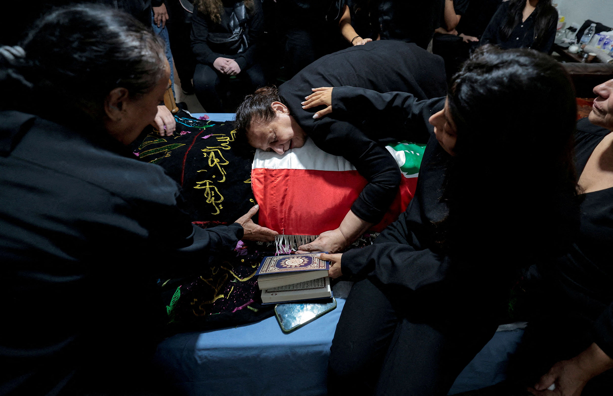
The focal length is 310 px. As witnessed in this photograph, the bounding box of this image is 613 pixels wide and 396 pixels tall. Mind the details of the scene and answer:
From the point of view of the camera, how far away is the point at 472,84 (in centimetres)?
85

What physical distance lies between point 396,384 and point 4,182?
125cm

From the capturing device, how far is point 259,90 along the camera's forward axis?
164 centimetres

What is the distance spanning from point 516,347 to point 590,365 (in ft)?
0.80

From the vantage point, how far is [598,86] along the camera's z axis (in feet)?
3.69

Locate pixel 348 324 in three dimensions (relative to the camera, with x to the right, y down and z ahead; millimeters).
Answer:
(163, 492, 1229)

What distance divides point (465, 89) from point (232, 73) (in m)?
2.31

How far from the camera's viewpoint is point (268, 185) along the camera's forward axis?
1468mm

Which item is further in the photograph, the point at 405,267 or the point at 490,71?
the point at 405,267

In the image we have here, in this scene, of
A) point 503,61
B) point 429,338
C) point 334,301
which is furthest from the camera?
point 334,301

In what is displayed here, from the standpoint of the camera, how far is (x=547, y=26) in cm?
244

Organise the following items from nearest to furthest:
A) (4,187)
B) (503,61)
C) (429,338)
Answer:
(4,187), (503,61), (429,338)

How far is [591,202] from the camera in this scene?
3.65 feet

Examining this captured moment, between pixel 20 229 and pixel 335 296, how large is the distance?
1.13 m

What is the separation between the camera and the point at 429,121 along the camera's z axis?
1091mm

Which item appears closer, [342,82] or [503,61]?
[503,61]

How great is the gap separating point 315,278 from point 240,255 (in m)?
0.42

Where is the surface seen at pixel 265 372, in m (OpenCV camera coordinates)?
(-0.17, 0.73, 1.32)

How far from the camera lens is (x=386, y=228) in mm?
1498

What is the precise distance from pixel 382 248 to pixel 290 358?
1.92ft

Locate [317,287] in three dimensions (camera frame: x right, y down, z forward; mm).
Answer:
(49, 392, 1371)

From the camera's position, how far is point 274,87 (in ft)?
5.46

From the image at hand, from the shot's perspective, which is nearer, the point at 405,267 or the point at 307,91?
the point at 405,267
